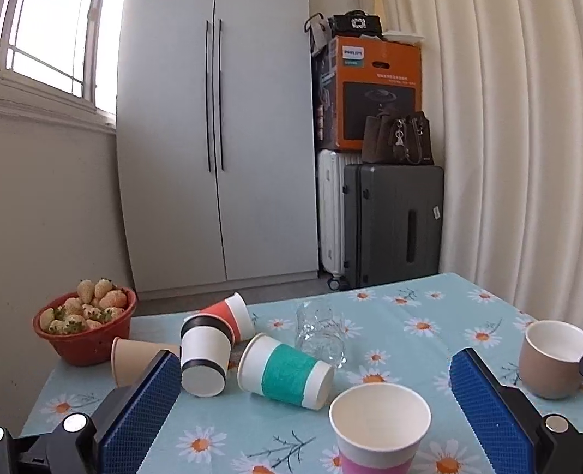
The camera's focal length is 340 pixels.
Question: What is the distance between the camera and the beige mug near <554, 364> in centimeters? Just the number.
Answer: 26.4

Question: The green-banded cup near <287, 378> further away than the orange cup near <229, 312>?
Answer: Nope

Question: How far into the scene is the tan cup near <137, 359>, counting from the camera in centimeters? Just the number.
Answer: 36.3

Question: For the log: distance between the beige mug near <554, 364> and pixel <210, 89> in centimeters? Just the number.
Answer: 167.7

Question: is pixel <71, 330> further away than 62 cm from cam
Answer: Nope

Question: Which one is deeper in the image, the pink-banded paper cup near <379, 441> or pixel <210, 89>?
Answer: pixel <210, 89>

Question: For this photo, is the black-banded cup near <205, 359> or pixel <174, 304> closer to the camera?
Answer: black-banded cup near <205, 359>

Question: Give me the depth of pixel <37, 190>. In centimeters, please. Just the number.
Answer: 79.1

